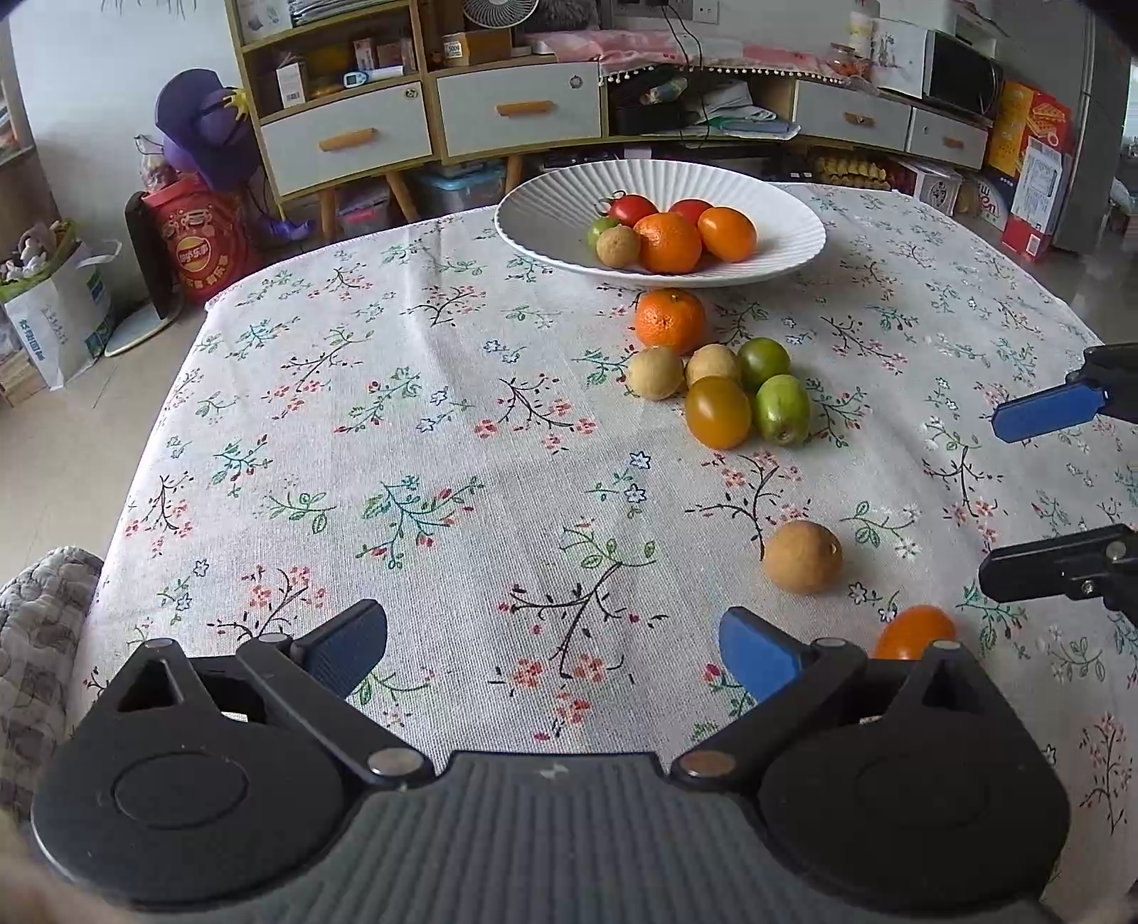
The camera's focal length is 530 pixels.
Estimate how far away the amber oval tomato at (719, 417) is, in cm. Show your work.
Physical size ≈ 3.2 cm
Edges: (719, 375), (719, 450)
Apparent size = 450 - 375 = 75 px
Distance = focal length × physical size / apparent size = 530 × 3.2 / 75 = 22.6 cm
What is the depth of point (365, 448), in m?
0.24
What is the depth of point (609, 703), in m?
0.16
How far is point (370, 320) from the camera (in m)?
0.31
